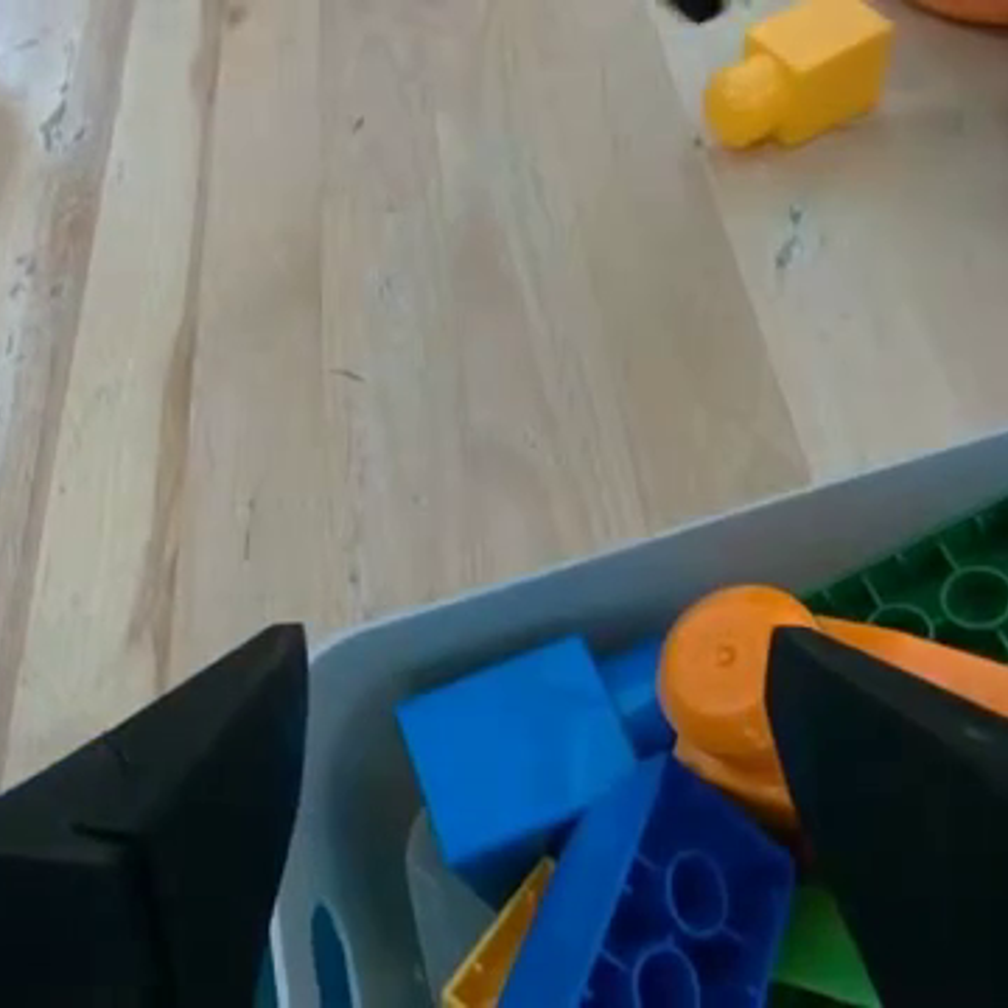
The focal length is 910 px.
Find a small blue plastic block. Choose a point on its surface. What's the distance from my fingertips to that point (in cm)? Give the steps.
Where the fingertips would meet: at (545, 664), depth ≈ 10.9 cm
Small blue plastic block: at (656, 933), depth ≈ 13.1 cm
Ahead = object depth - fingertip depth = 13.1 - 10.9 = 2.2 cm
Right of the fingertips ≈ 1.8 cm
Down from the fingertips ≈ 4.3 cm
Total distance = sqrt(ahead^2 + right^2 + down^2) = sqrt(2.2^2 + 1.8^2 + 4.3^2) = 5.2 cm
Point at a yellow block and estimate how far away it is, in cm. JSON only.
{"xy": [488, 964], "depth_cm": 15.2}
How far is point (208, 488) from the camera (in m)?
0.282
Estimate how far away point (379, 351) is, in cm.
29.9
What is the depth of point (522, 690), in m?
0.164
